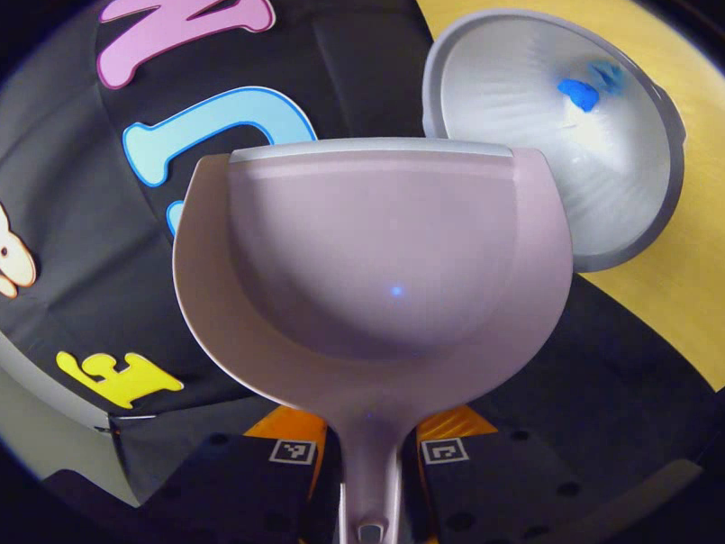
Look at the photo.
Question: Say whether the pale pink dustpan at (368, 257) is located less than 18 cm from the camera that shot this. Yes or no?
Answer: yes

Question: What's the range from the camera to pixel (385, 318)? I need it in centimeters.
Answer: 12.8 cm

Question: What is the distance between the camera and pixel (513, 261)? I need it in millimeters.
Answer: 123 mm

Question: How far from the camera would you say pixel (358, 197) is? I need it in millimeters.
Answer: 124 mm

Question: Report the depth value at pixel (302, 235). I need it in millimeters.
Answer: 128 mm

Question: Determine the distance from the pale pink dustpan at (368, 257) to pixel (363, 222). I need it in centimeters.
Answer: 1.7 cm

